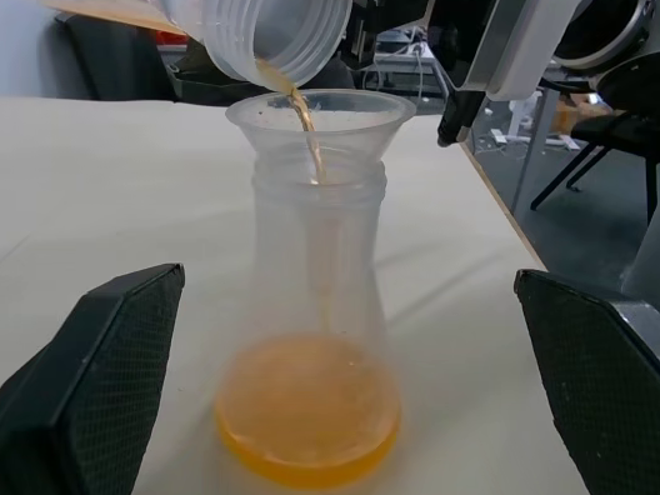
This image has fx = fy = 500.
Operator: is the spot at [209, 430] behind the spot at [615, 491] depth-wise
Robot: Yep
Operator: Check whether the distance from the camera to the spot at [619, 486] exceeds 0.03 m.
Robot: Yep
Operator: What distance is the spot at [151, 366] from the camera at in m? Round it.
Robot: 0.08
